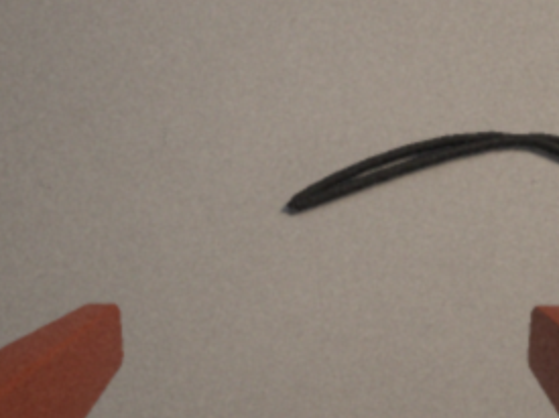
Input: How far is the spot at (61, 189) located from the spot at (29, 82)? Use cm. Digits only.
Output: 5.0
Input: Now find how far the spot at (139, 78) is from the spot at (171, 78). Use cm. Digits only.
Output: 1.2
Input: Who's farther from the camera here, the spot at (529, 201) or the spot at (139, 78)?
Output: spot at (139, 78)
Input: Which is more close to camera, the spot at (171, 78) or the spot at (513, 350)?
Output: spot at (513, 350)
